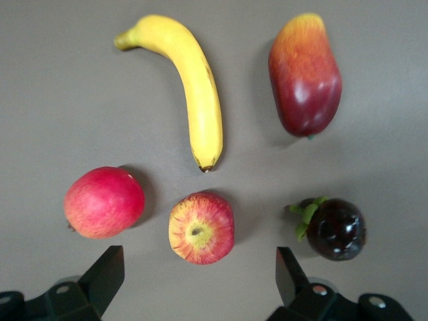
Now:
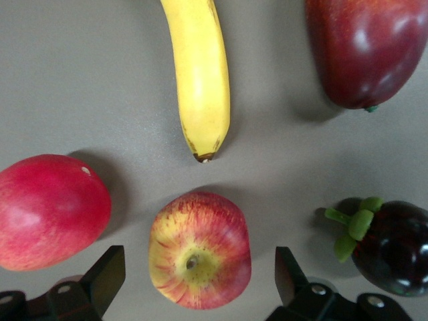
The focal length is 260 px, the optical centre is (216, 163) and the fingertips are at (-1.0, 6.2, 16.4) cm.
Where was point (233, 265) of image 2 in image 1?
[220, 233]
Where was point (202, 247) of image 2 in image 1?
[202, 222]
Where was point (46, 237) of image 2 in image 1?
[109, 213]
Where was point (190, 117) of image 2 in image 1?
[196, 142]
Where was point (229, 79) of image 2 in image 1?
[222, 118]
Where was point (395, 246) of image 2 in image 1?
[329, 226]
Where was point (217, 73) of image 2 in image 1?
[213, 115]
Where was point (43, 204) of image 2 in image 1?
[108, 194]
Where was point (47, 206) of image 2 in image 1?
[110, 196]
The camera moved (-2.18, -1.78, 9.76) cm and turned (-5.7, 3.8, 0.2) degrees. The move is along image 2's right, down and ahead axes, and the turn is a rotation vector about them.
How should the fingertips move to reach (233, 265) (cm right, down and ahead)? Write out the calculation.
Match in image 1: (220, 233)
Lens distortion: small
Without the rotation = (220, 233) rotated by (5.7, -3.8, -0.2) degrees = (203, 206)
Parallax in y = 206 − 265 = -59 px
Pixels from centre = 206 − 163 = 43 px
Depth = (focal length × move down − pixels from centre × move ahead) / parallax = (260 × (-1.78) − 43 × 9.76) / (-59) = (-462.8 − 419.68) / (-59) = -882.48 / (-59) = 15.0 cm
Right of the camera = (x − centre x) × depth / focal length = (233 − 216) × 15.0 / 260 = 1.0 cm
Down from the camera = (y − centre y) × depth / focal length = (265 − 163) × 15.0 / 260 = 5.9 cm
From the fingertips = (right, down, depth) − fingertips = (1.0, 5.9, 15.0) − (-1.0, 6.2, 16.4) = (2.0, -0.3, -1.4) cm
Would closing now pinch that exact spot? maybe
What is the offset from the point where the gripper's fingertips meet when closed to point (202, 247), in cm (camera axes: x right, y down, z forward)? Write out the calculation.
Match in image 1: (202, 222)
Lens distortion: small
Without the rotation = (202, 222) rotated by (5.7, -3.8, -0.2) degrees = (185, 196)
Parallax in y = 196 − 247 = -51 px
Pixels from centre = 196 − 163 = 33 px
Depth = (focal length × move down − pixels from centre × move ahead) / parallax = (260 × (-1.78) − 33 × 9.76) / (-51) = (-462.8 − 322.08) / (-51) = -784.88 / (-51) = 15.4 cm
Right of the camera = (x − centre x) × depth / focal length = (202 − 216) × 15.4 / 260 = -0.8 cm
Down from the camera = (y − centre y) × depth / focal length = (247 − 163) × 15.4 / 260 = 5.0 cm
From the fingertips = (right, down, depth) − fingertips = (-0.8, 5.0, 15.4) − (-1.0, 6.2, 16.4) = (0.2, -1.2, -1.0) cm
Would closing now pinch that exact spot? maybe
